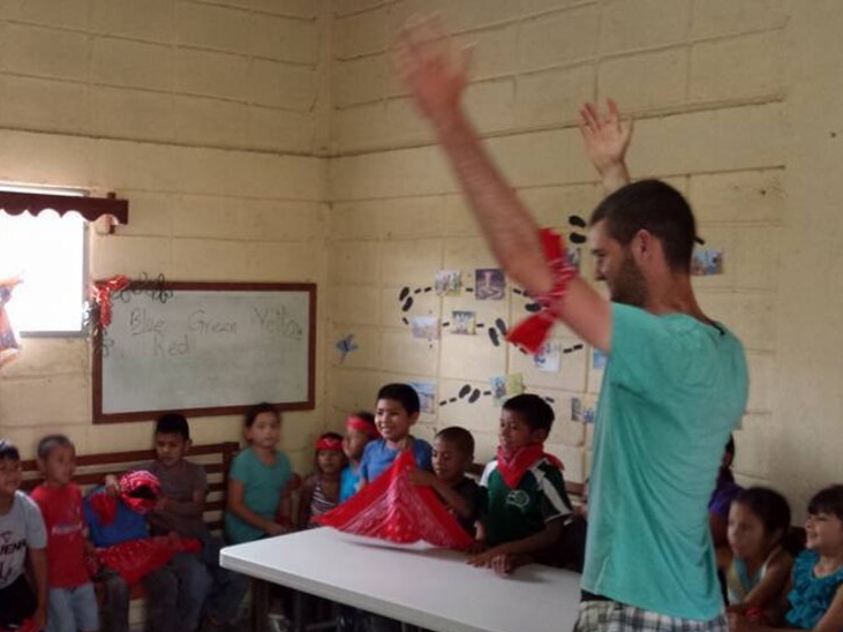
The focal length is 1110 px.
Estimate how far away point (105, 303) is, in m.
5.297
